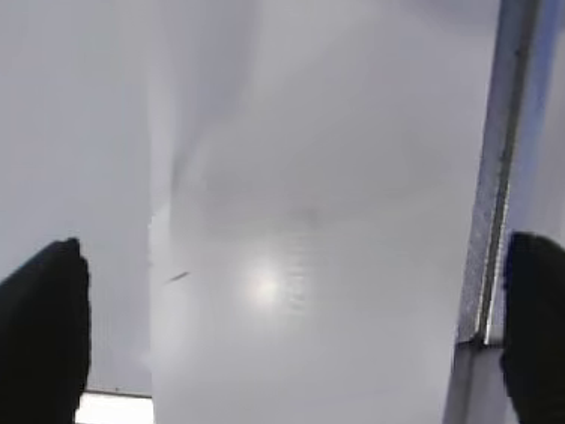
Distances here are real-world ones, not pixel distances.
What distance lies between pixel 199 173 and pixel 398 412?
0.215 ft

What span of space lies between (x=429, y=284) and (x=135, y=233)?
0.254 ft

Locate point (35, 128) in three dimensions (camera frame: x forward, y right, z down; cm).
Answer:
(17.7, -5.9, -2.0)

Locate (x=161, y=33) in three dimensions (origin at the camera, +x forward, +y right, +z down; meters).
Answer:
(0.129, -0.022, -0.032)

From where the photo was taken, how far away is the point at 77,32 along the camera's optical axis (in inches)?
6.55

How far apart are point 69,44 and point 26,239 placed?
0.052 m

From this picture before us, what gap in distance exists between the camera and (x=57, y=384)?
0.109 metres

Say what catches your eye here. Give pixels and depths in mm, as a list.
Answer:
- eraser [317, 188]: 137 mm

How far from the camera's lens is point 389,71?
0.423 ft

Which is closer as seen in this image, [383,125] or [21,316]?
[21,316]

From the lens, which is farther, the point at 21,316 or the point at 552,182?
the point at 552,182

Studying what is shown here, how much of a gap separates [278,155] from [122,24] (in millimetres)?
57

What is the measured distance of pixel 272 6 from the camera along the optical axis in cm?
12.7

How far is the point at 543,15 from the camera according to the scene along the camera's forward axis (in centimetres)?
15.7

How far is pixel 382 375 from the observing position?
6.04 inches

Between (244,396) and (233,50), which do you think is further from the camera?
(244,396)

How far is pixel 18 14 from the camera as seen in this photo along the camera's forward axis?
0.166 metres

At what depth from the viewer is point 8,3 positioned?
0.165 metres
